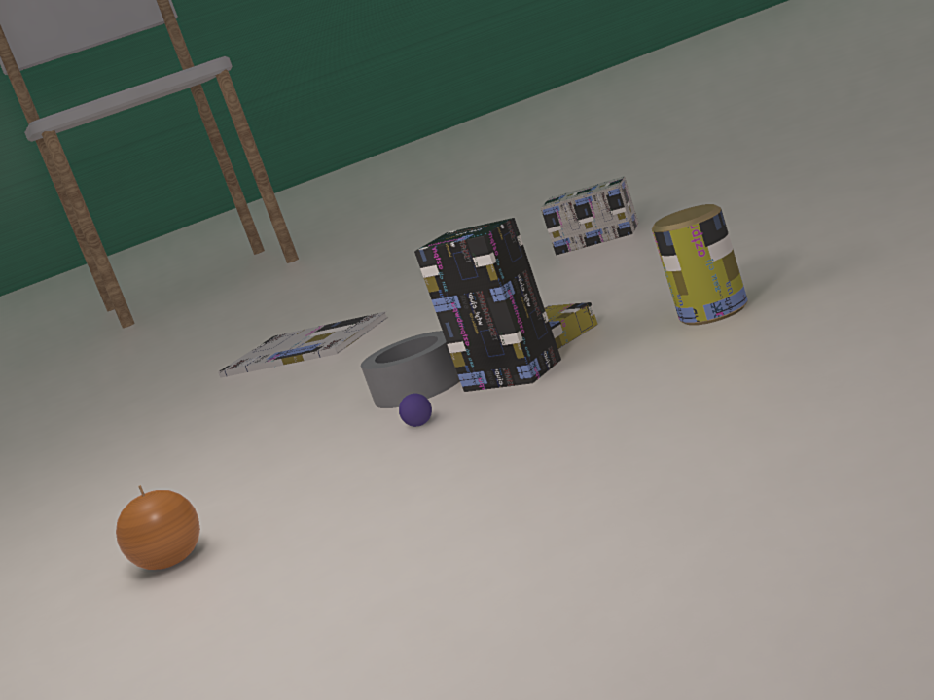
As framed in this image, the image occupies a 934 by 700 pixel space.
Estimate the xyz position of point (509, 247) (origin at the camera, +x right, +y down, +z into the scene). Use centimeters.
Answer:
(4.4, -10.6, 132.4)

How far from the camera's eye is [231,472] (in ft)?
4.563

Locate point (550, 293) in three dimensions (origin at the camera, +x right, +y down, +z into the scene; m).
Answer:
(0.110, -0.075, 1.698)

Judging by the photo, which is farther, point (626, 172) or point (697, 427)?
point (626, 172)

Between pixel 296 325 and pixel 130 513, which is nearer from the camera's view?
pixel 130 513

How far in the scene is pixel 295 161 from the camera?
477.2cm

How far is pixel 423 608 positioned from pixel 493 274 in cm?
48.2

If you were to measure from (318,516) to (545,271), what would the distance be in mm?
770

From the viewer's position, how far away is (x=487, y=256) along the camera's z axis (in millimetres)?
1296

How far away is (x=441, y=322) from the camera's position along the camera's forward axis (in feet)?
4.471

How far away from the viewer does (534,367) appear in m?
1.334

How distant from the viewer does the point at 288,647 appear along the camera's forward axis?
0.911 metres

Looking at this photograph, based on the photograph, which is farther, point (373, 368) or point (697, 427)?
point (373, 368)

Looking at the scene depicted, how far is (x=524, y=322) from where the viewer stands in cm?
133.0

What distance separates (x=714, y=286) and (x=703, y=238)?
51 mm

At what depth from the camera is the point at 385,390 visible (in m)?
1.414

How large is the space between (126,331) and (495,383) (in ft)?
4.916

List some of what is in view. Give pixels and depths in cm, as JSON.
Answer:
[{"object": "book", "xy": [304, 344], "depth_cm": 186.5}, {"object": "box", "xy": [590, 216], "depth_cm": 188.9}]
